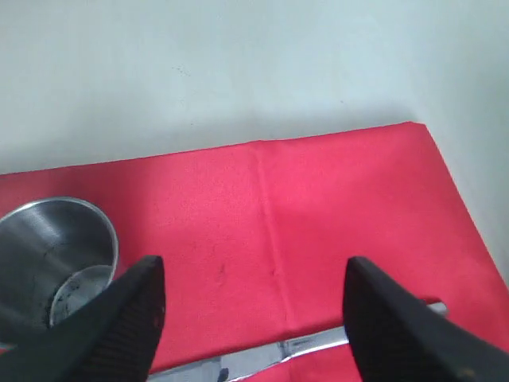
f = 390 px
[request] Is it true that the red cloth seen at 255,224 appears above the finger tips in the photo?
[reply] yes
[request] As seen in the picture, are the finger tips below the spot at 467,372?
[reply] no
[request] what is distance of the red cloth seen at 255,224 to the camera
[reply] 28.8 centimeters
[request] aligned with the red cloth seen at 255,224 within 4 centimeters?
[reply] no
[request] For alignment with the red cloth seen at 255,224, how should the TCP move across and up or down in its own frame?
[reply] 0.2 centimeters to the right, 6.1 centimeters down
